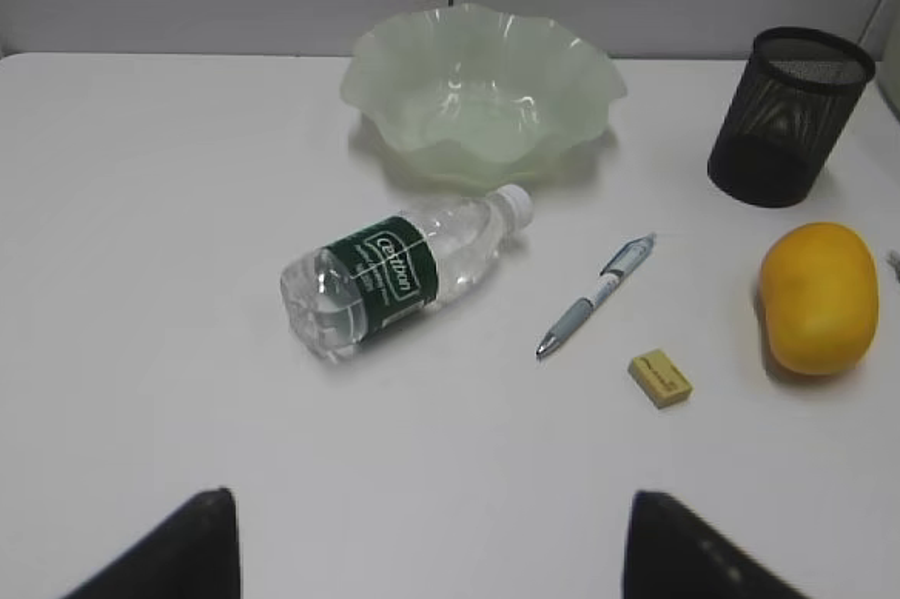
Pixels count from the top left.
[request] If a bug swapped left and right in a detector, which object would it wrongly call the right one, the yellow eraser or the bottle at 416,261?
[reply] the bottle
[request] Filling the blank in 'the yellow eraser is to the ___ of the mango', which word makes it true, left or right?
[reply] left
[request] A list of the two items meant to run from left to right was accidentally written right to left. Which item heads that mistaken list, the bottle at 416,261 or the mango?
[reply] the mango
